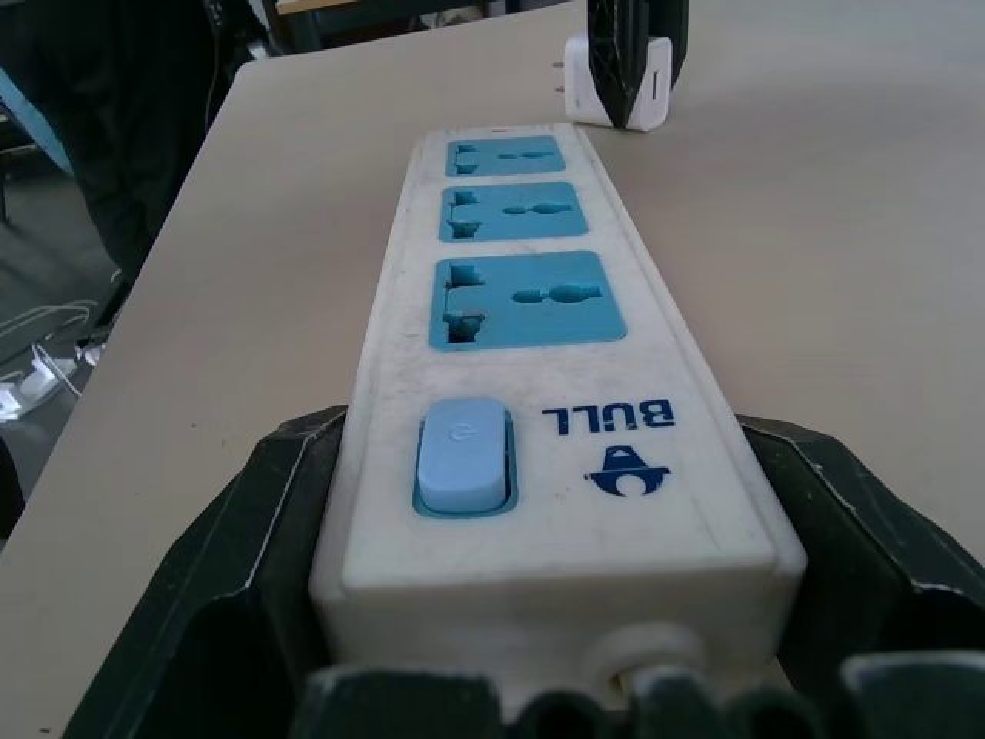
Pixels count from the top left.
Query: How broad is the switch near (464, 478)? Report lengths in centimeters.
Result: approx. 1.0 centimeters
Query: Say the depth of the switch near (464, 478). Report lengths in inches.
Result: approx. 2.7 inches
